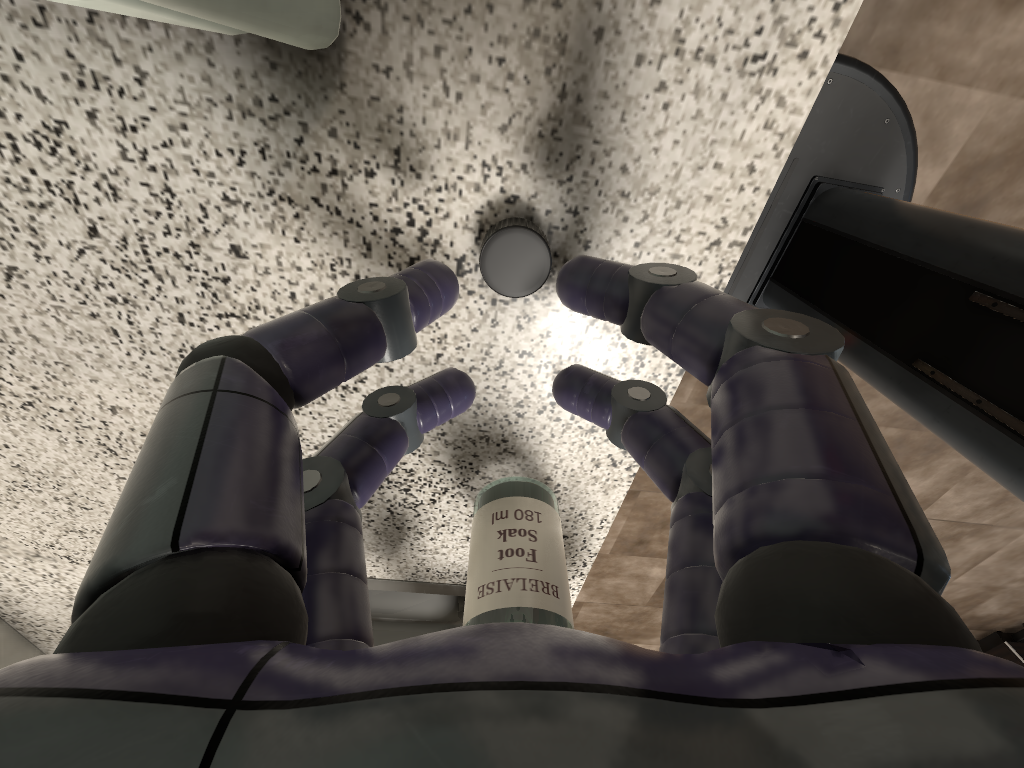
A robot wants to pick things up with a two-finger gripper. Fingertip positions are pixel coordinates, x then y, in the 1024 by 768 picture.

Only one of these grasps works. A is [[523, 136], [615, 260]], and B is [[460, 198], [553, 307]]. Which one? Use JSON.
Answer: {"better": "B", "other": "misses"}

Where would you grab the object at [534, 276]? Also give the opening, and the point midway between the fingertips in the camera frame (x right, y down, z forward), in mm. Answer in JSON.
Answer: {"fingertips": [[456, 257], [572, 252]], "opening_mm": 53, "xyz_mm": [1, -59, 180]}

